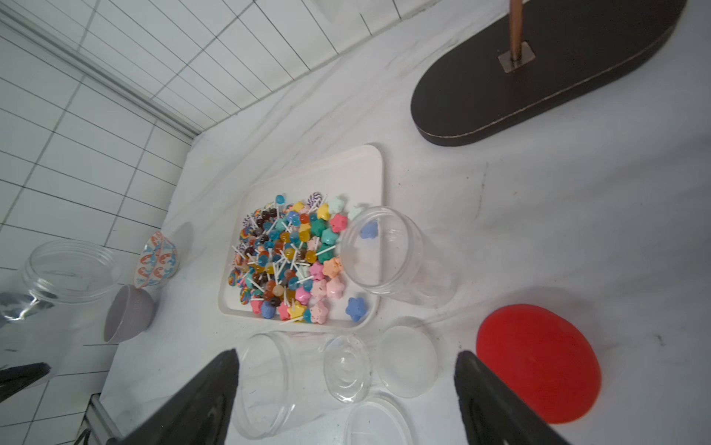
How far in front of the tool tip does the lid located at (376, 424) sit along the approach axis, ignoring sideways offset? 68 mm
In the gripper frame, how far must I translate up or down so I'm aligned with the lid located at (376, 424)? down by 174 mm
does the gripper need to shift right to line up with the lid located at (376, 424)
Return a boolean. true
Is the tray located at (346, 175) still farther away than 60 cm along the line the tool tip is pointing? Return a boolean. false
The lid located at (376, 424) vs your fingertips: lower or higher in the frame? lower
